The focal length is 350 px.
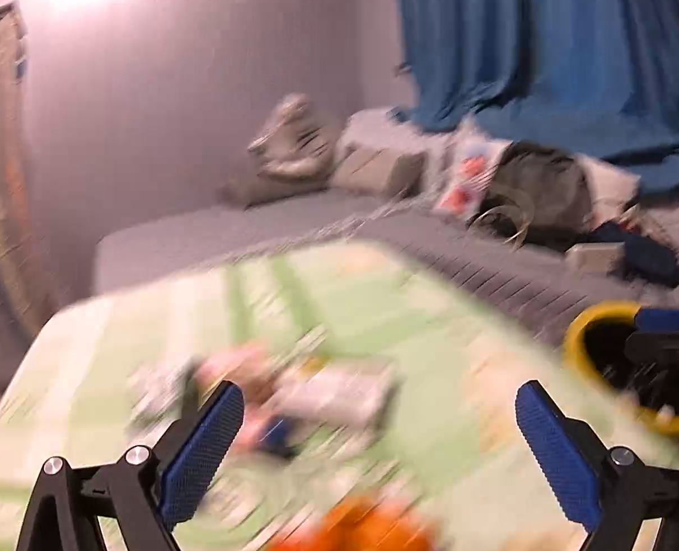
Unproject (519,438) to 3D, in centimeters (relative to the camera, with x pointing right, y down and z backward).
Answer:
(13.7, 12.8, -22.0)

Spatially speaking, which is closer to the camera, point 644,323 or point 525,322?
point 644,323

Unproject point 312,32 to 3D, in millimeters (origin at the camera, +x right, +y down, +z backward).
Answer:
(-237, -1629, -1896)

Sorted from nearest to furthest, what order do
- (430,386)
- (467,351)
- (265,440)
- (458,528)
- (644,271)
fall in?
(458,528) < (265,440) < (430,386) < (467,351) < (644,271)

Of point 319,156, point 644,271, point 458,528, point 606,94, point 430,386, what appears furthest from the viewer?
point 319,156

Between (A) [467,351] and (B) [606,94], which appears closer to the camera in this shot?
(A) [467,351]

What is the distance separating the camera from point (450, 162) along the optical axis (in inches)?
59.91

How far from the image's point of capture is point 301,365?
31.6 cm

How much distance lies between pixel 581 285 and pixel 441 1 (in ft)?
5.83

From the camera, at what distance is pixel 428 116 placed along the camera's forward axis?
65.53 inches

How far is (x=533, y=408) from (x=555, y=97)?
1772mm

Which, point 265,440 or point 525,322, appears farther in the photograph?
point 525,322

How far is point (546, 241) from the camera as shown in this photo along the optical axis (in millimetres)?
948

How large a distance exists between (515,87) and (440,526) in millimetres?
1782

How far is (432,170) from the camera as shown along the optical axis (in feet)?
5.31

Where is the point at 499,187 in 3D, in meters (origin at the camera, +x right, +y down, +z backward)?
(0.573, -0.328, -1.125)

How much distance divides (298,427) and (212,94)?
193.2 cm

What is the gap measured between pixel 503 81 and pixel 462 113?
280mm

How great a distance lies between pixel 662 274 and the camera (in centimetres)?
63.4

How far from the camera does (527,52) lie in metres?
1.25

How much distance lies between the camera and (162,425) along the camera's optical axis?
0.805 feet

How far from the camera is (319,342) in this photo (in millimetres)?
385

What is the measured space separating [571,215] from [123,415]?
47.34 inches
